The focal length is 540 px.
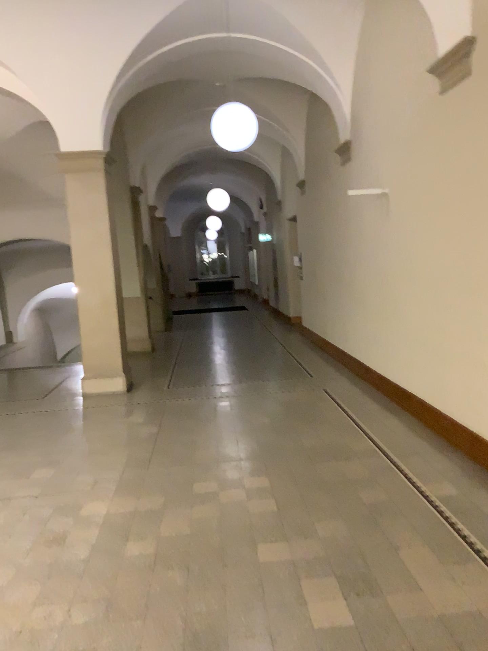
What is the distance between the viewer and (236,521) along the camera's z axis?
3549 mm

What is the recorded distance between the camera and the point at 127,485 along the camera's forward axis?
4199mm

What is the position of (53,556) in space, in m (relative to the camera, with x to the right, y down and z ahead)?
(-1.14, 1.43, 3.23)

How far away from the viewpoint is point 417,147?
4.84 metres

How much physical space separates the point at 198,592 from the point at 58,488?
1.86m

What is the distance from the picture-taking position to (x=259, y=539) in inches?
130

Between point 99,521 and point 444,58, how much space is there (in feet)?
13.8

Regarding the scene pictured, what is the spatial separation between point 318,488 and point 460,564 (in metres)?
1.21

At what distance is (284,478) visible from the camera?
418 cm

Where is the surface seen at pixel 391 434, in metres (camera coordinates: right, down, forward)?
(1.35, 1.06, 4.91)

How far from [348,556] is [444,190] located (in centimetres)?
303

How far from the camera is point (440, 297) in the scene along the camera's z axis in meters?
4.72

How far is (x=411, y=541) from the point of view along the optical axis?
318cm

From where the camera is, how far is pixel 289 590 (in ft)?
9.17

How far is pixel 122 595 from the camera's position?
2.83 m

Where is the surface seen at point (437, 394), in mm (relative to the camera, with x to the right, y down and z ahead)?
(1769, 690, 4906)
